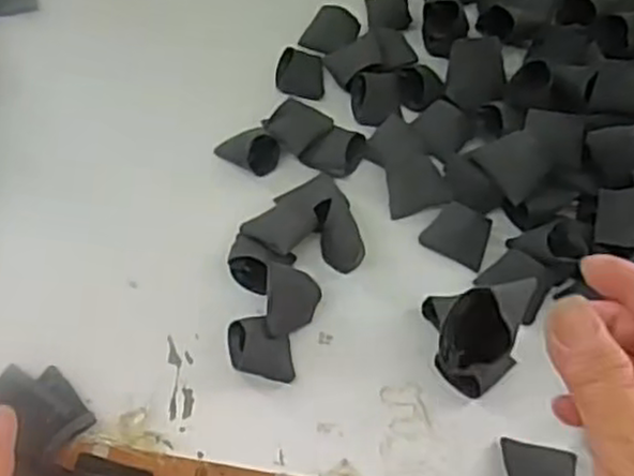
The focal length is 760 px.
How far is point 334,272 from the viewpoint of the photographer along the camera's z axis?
501 mm

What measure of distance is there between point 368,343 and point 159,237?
0.498 feet

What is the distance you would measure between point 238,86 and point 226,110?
0.083 ft

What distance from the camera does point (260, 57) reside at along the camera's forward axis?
22.80 inches

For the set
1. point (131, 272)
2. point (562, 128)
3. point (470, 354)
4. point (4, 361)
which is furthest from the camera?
point (562, 128)

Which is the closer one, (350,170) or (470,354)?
(470,354)

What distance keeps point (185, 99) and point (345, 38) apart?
0.14 metres

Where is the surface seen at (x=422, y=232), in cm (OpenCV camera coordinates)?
(7.0, -0.4, 52.1)

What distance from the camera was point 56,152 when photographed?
1.684 feet

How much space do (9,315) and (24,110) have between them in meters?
0.16

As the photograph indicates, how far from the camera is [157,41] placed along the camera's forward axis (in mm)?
581

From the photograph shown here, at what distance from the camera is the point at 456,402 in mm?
468

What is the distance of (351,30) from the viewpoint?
1.960 ft

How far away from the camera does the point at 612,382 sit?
0.26 m

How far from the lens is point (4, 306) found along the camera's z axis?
46.0cm

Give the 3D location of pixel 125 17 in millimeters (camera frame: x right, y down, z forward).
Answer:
(-153, -177, 595)

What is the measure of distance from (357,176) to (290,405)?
0.18 metres

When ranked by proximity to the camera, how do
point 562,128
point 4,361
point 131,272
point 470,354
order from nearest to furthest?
point 470,354 < point 4,361 < point 131,272 < point 562,128

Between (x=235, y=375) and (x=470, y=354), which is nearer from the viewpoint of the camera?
(x=470, y=354)

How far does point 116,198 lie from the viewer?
1.654 ft

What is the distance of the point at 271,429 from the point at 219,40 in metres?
0.31

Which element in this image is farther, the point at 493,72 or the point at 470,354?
the point at 493,72

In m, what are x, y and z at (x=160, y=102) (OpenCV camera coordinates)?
(-0.115, -0.099, 0.547)
